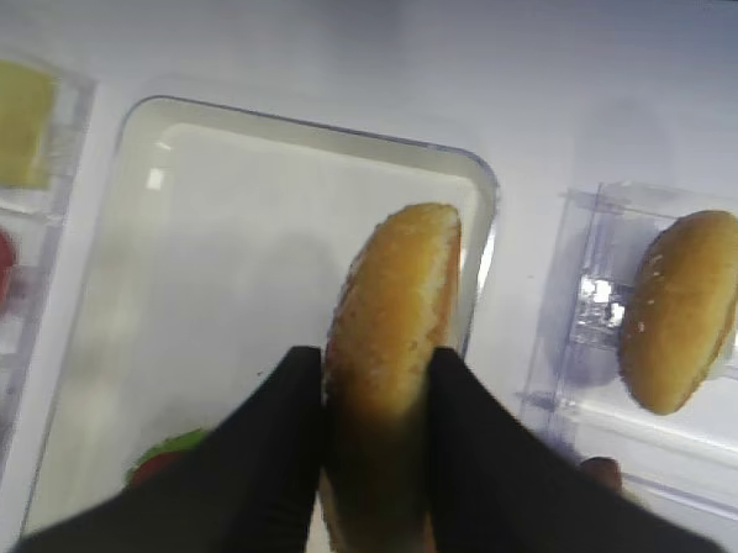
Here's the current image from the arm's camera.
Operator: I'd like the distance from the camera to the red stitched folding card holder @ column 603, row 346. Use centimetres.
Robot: not in this picture
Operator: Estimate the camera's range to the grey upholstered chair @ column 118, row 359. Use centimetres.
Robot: not found
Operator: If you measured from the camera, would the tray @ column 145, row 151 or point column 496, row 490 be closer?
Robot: point column 496, row 490
